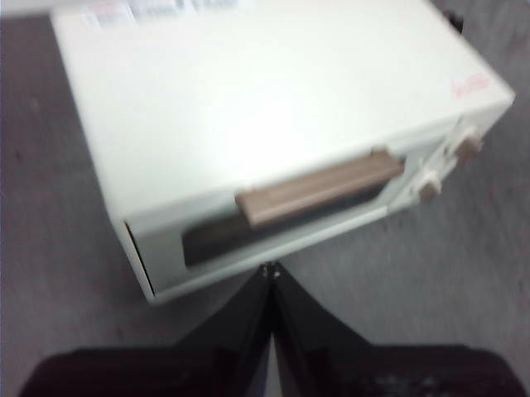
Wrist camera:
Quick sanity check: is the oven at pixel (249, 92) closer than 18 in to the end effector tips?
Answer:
yes
